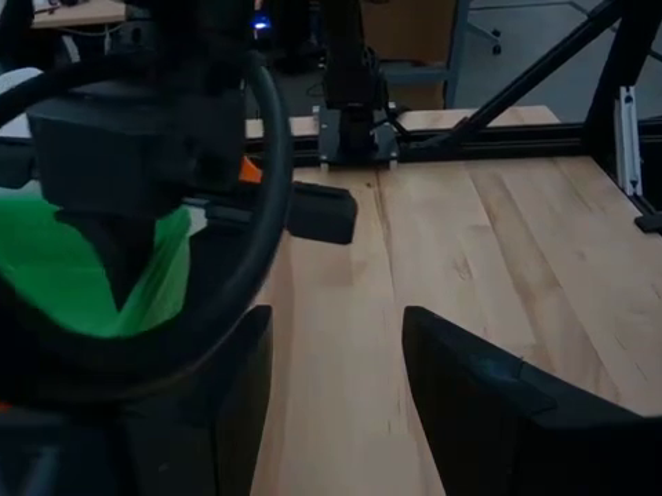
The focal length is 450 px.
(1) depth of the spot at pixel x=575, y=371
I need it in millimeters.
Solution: About 434 millimeters
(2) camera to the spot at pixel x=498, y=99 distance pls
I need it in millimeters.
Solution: About 677 millimeters
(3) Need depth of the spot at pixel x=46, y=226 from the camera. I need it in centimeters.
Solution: About 30.2 centimeters
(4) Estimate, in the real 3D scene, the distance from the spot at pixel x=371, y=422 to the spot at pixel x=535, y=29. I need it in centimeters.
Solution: About 443.5 centimeters
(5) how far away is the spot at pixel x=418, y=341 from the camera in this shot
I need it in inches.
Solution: About 3.7 inches
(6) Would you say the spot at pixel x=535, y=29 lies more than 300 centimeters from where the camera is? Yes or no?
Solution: Yes
